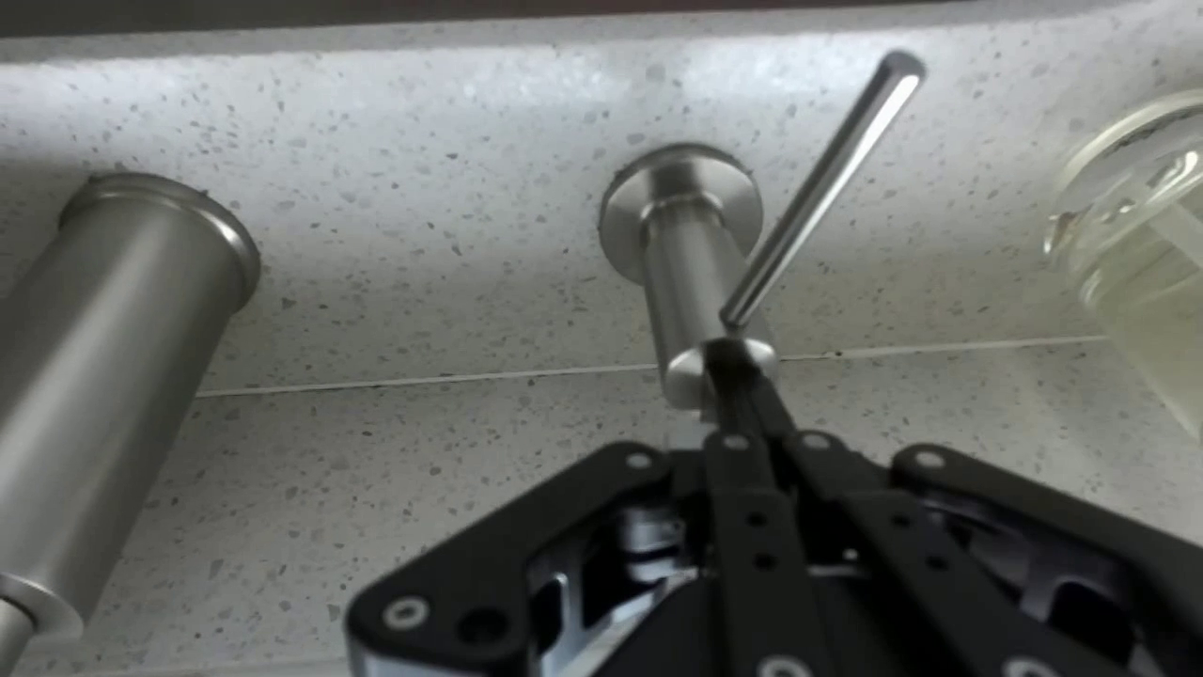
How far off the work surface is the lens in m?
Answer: 0.181 m.
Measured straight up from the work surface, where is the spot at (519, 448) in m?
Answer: 0.034 m.
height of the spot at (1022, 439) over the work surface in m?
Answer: 0.045 m.
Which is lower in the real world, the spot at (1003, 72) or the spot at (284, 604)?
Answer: The spot at (1003, 72).
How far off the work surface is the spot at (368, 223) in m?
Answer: 0.000 m.
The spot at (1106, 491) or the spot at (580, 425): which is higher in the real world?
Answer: The spot at (1106, 491).
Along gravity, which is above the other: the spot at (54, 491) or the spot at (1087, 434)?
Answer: The spot at (54, 491).
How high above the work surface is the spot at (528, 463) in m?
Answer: 0.040 m.
